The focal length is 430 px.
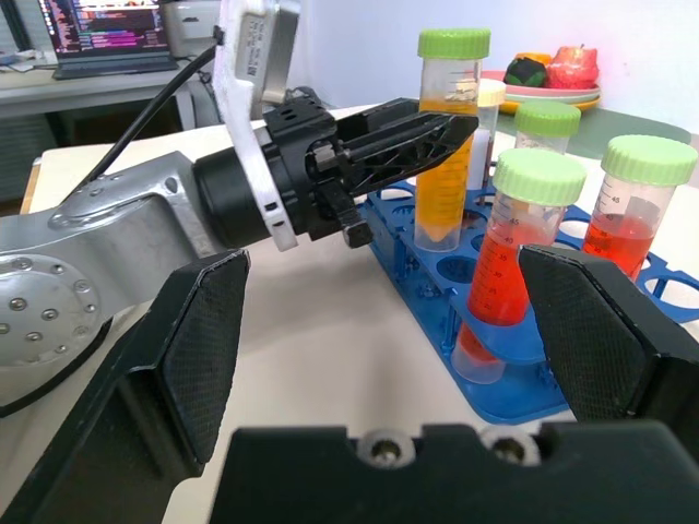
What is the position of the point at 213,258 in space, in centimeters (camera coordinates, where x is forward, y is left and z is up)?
(9.2, 2.8, 0.0)

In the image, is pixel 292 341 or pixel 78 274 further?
pixel 292 341

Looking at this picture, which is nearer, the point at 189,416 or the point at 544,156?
the point at 189,416

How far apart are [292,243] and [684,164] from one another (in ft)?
0.54

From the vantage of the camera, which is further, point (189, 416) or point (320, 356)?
point (320, 356)

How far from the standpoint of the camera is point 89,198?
7.24 inches

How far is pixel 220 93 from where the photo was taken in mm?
170

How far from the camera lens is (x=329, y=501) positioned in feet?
0.14

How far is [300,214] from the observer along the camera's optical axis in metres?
0.20

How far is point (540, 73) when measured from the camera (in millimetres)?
632

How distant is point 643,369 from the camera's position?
2.43 inches

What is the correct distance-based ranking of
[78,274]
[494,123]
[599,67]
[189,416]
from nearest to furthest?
[189,416]
[78,274]
[494,123]
[599,67]

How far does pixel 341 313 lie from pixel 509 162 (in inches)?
5.60

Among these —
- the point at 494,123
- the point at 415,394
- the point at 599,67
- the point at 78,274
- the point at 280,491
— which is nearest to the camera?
the point at 280,491

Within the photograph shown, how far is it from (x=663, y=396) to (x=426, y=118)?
0.529 feet

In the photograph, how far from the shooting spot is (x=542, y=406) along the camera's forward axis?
0.20 m

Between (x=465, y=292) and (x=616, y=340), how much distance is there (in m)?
0.15

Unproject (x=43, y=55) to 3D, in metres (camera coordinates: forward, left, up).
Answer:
(1.325, 0.933, 0.633)

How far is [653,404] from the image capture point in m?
0.06

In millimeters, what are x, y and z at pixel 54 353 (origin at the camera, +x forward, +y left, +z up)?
(180, 122, -39)

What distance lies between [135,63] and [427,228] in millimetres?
1229

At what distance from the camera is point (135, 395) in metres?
0.06

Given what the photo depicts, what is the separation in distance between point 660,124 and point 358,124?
1.811 ft
